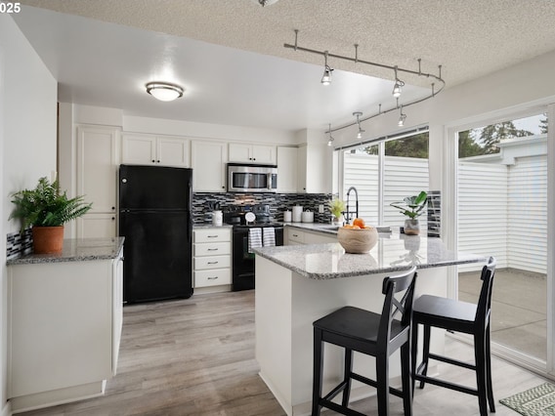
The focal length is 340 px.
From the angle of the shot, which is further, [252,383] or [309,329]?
[252,383]

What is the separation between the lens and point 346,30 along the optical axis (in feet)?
6.43

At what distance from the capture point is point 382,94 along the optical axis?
3433 millimetres

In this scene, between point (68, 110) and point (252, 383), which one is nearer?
point (252, 383)

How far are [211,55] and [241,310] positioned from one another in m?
2.72

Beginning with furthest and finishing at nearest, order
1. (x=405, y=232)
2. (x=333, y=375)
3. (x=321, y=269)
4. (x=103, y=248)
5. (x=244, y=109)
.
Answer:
(x=244, y=109) > (x=405, y=232) > (x=103, y=248) > (x=333, y=375) > (x=321, y=269)

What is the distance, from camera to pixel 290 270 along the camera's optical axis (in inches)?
72.1

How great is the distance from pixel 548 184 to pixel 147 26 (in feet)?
9.39

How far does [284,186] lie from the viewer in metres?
5.39

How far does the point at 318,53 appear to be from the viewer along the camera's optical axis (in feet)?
6.88

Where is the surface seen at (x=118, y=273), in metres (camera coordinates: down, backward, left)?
(0.50, -2.59, 1.21)

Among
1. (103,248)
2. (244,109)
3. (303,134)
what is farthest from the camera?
(303,134)

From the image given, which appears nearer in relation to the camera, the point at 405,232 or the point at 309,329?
the point at 309,329

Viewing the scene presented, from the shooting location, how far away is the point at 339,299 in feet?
6.65

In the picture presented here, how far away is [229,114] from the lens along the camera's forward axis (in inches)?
172

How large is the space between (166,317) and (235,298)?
1.00 m

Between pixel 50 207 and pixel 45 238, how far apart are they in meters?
0.21

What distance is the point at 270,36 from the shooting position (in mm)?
2045

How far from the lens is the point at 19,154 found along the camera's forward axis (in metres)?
2.20

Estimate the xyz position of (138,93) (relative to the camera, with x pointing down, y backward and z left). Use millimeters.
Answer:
(-1195, -3543, 1447)

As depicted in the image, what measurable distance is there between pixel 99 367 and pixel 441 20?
9.60 feet

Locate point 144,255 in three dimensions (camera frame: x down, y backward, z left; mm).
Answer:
(579, -4153, 1625)

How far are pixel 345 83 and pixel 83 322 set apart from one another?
2.83 m
